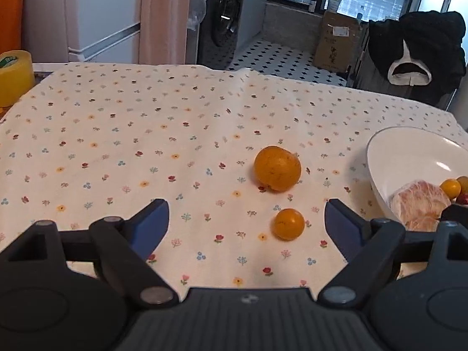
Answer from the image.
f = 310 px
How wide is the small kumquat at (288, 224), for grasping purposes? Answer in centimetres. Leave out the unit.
2.8
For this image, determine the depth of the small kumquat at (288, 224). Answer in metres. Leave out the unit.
0.240
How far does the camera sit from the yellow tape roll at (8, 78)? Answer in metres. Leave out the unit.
0.313
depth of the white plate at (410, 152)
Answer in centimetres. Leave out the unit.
34.4
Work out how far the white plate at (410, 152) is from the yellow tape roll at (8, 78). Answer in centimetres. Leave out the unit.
52.1
